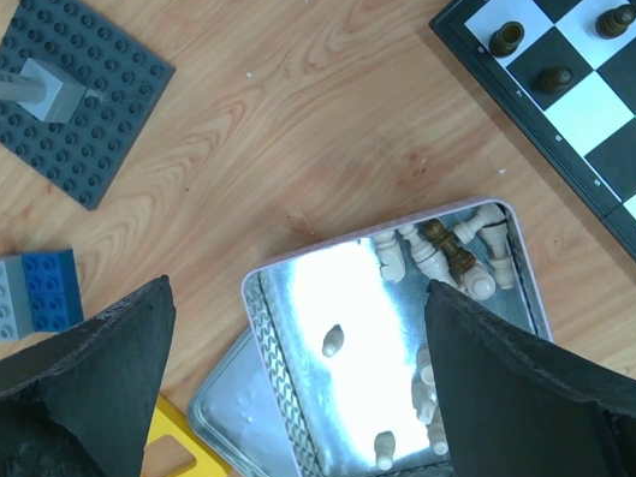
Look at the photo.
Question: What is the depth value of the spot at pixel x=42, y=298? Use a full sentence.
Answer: Measured from the camera, the spot at pixel x=42, y=298 is 40 cm away.

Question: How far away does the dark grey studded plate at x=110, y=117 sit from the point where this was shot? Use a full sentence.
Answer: The camera depth at the dark grey studded plate at x=110, y=117 is 37 cm.

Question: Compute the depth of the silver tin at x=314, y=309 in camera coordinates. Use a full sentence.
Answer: By my estimate, the silver tin at x=314, y=309 is 37 cm from the camera.

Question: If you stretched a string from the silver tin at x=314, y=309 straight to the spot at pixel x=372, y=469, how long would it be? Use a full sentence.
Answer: The distance of the silver tin at x=314, y=309 from the spot at pixel x=372, y=469 is about 13 cm.

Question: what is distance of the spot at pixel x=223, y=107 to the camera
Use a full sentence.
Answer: By my estimate, the spot at pixel x=223, y=107 is 37 cm from the camera.

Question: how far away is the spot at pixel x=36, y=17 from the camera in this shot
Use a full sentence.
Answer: The spot at pixel x=36, y=17 has a depth from the camera of 37 cm.

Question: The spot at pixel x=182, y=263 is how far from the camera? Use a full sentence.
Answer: The distance from the camera to the spot at pixel x=182, y=263 is 40 cm.

